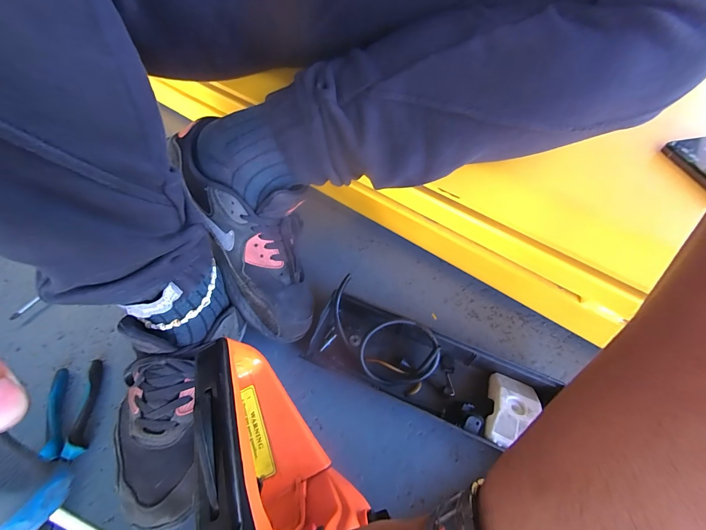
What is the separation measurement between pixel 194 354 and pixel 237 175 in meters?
0.182

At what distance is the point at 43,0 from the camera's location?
115 mm

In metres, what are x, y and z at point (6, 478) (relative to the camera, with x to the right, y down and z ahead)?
(-0.110, 0.068, 0.100)

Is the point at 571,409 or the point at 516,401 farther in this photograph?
the point at 516,401

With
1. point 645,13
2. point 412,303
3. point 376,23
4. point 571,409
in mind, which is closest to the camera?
point 571,409

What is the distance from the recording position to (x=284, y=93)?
28.8cm

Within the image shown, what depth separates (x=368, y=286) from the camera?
452mm

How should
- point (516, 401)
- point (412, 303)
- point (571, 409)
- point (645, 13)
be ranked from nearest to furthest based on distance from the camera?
point (571, 409) → point (645, 13) → point (516, 401) → point (412, 303)

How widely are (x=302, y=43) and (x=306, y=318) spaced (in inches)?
12.18

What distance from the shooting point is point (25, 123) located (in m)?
0.131

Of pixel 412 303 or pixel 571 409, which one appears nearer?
pixel 571 409

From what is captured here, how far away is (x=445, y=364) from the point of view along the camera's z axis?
386 mm

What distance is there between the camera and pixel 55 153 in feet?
0.476

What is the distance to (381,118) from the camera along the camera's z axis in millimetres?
259

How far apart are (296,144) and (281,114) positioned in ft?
0.108

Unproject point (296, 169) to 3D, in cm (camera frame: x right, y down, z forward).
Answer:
(-5.4, -9.2, 30.1)

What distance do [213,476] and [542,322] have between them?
41.6 centimetres

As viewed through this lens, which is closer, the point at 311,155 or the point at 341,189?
the point at 311,155

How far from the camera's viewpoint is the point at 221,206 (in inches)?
12.30

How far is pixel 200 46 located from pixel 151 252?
17.6cm

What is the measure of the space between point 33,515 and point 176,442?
222mm

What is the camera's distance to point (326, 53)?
0.365 m

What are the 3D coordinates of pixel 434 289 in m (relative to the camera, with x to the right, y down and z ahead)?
(0.118, 0.036, 0.453)
